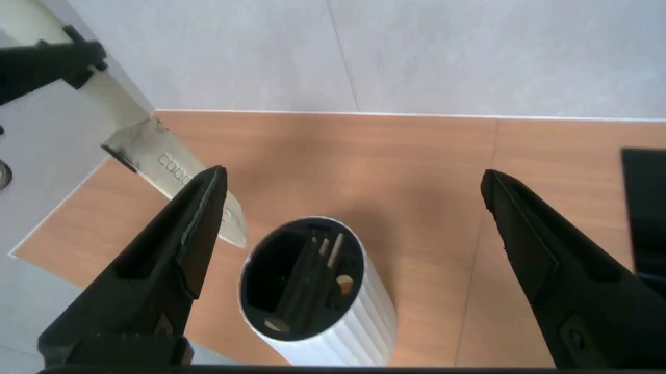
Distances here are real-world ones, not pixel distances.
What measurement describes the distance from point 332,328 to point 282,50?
2.219 feet

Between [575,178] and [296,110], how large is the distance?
0.667 meters

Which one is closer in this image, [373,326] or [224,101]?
[373,326]

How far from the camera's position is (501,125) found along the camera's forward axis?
27.98 inches

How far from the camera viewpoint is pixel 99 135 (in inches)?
41.38

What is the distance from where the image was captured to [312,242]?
1.319ft

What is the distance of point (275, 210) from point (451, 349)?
1.439 feet

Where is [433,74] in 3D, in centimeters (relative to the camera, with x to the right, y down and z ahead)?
(21.4, -23.3, 70.2)

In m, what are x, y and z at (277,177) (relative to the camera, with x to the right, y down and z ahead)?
(-0.127, -0.022, 0.824)

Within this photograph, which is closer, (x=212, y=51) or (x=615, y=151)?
(x=615, y=151)

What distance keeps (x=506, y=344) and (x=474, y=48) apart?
19.75 inches

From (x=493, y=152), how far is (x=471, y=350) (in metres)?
0.385

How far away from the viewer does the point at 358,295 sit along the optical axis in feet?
1.125

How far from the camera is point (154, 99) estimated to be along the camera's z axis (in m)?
1.194

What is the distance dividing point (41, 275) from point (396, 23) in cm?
115.9

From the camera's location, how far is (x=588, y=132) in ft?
2.101

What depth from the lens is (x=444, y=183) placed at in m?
0.662

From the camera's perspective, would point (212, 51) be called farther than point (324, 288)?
Yes

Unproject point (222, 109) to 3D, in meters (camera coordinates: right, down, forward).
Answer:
(-0.344, -0.245, 1.084)

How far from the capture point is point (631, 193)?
53.3 cm

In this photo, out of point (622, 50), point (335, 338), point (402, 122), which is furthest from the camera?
point (402, 122)

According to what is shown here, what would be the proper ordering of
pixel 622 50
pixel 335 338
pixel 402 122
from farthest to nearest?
pixel 402 122 > pixel 622 50 > pixel 335 338

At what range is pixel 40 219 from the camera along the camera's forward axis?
95.2 cm
